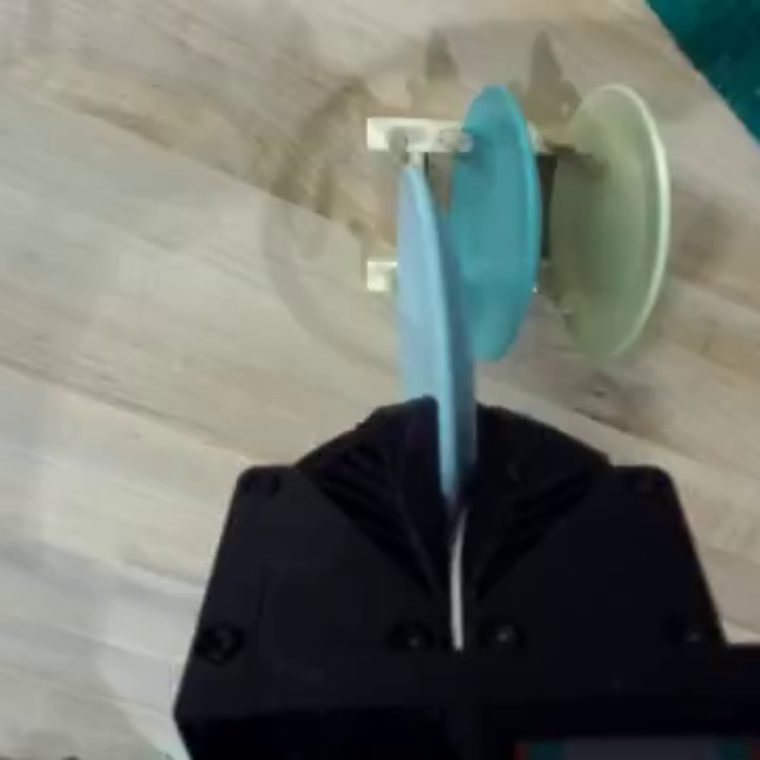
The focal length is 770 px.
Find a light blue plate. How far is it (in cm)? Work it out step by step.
Location: (497, 188)
Edges: (495, 87), (495, 359)
Span in pixels = 359 − 87 = 272 px
True span ≈ 10.7 cm
Depth = focal length × true span / span in pixels = 770 × 10.7 / 272 = 30.3 cm
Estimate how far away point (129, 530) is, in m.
0.430
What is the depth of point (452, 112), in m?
0.374
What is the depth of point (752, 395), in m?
0.437
